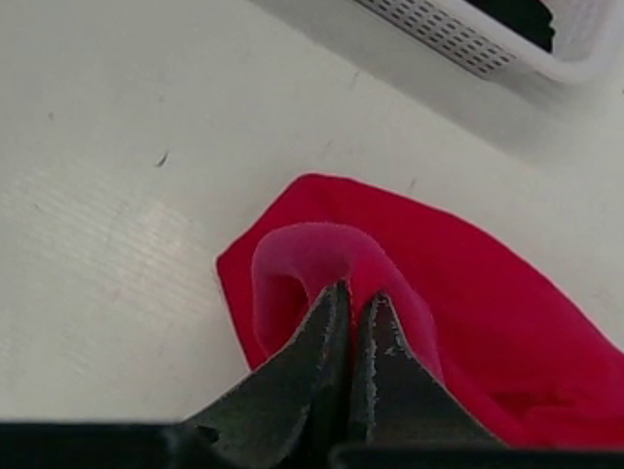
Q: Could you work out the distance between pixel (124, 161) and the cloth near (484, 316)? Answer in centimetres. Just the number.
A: 25
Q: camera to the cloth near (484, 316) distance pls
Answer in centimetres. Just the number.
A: 47
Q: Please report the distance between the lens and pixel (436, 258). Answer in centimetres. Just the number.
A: 48
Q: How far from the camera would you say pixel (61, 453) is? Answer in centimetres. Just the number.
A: 4
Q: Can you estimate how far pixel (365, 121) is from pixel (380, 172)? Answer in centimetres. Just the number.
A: 4
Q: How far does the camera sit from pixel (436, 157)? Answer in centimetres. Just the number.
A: 50
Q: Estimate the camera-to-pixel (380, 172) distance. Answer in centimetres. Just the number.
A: 49
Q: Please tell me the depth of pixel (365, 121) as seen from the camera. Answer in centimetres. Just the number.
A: 50
